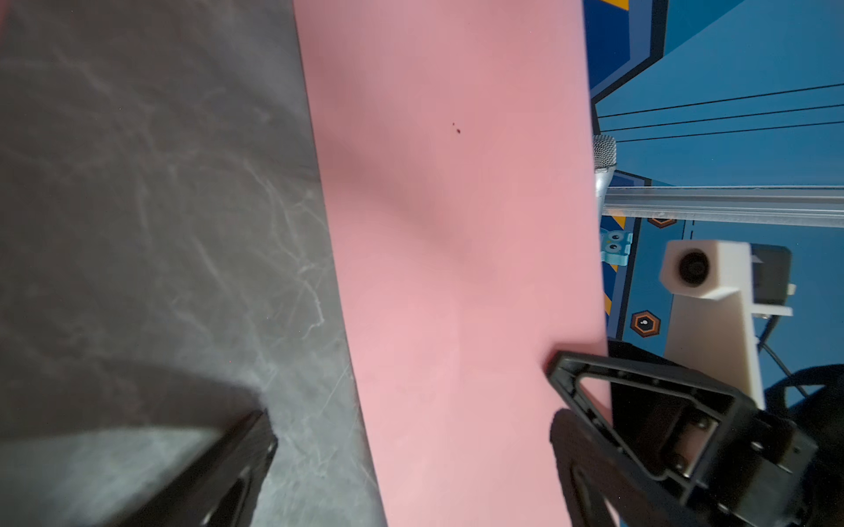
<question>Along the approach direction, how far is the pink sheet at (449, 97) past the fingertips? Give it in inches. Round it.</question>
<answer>3in</answer>
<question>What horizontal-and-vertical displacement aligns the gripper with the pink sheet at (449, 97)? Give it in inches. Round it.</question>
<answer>right 1in, up 3in</answer>
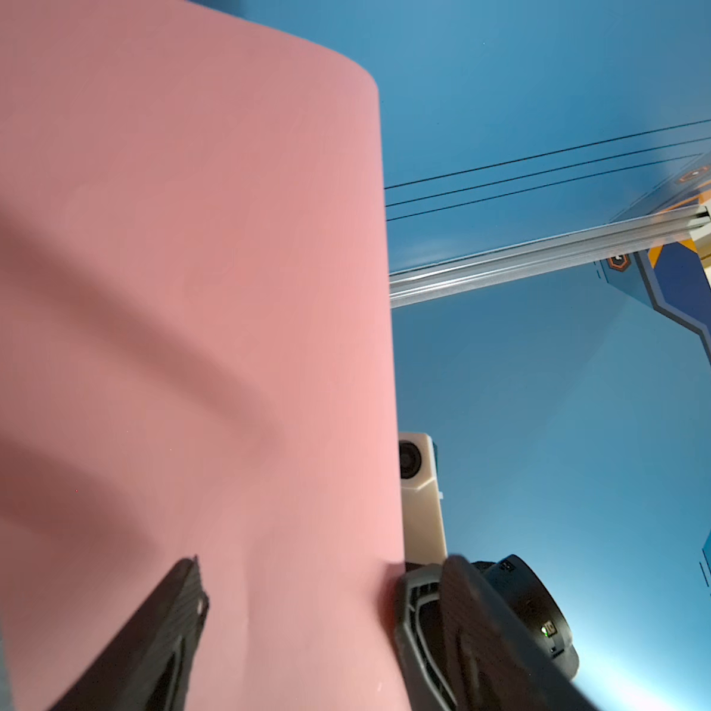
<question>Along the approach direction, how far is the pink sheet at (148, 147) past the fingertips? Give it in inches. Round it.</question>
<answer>3in</answer>
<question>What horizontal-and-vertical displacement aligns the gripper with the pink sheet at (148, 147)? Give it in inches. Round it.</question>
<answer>left 2in, up 3in</answer>
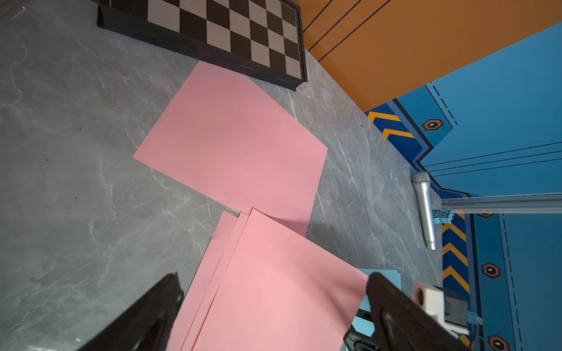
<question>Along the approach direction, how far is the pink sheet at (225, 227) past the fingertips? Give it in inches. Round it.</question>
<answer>6in</answer>
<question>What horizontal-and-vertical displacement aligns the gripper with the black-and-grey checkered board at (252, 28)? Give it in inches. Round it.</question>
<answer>left 1in, up 6in</answer>
